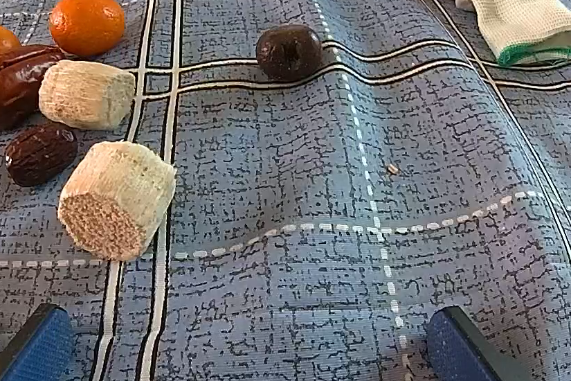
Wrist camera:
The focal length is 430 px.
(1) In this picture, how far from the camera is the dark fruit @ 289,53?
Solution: About 16.1 centimeters from the camera.
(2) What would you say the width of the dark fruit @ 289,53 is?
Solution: 2.6 centimeters
